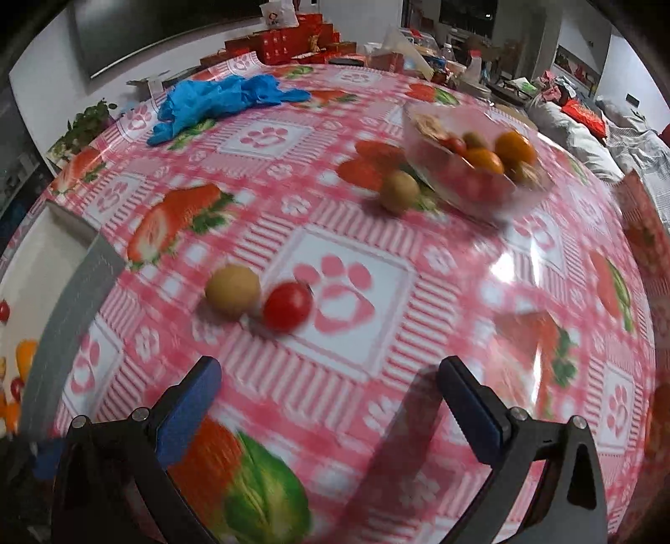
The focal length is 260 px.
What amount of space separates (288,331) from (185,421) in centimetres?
6.4

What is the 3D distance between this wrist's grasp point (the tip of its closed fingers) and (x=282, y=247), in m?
0.07

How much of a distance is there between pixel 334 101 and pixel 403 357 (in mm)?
300

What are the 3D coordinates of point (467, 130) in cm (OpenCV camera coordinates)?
(12.5, -14.0, 17.6)

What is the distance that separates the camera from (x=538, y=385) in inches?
4.00

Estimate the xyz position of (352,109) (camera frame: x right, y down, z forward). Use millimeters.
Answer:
(28, -203, 245)

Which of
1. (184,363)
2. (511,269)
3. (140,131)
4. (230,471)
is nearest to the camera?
(230,471)

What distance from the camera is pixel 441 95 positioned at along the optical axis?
29.2 cm

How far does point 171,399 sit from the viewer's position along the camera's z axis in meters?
0.07

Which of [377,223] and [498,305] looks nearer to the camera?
[498,305]

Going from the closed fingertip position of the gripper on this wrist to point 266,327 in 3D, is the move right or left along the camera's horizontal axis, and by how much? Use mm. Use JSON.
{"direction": "left", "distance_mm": 31}

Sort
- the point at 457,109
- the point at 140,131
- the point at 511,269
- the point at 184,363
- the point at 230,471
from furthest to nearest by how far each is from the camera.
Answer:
the point at 140,131 → the point at 457,109 → the point at 511,269 → the point at 184,363 → the point at 230,471

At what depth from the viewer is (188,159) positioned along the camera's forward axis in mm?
200

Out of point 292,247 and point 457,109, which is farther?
point 457,109

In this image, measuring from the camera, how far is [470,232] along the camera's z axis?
15.3 cm

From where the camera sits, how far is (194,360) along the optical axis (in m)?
0.11

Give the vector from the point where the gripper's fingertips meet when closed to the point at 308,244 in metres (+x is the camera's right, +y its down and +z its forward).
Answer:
(-0.013, -0.060, 0.017)

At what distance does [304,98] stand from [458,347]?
1.040ft

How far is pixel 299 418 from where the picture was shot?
0.10 m

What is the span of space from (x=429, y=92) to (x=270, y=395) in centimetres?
43.9

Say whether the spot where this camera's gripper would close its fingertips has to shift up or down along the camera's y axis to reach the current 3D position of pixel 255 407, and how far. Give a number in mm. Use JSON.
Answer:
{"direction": "down", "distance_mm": 18}

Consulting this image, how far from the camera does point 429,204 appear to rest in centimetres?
16.4

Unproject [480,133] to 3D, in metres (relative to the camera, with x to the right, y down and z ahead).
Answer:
(0.138, -0.138, 0.171)

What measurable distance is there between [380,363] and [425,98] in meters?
0.37

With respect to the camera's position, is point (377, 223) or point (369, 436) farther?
point (377, 223)

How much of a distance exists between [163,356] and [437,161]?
193 mm

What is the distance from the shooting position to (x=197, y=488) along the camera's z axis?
0.08 m
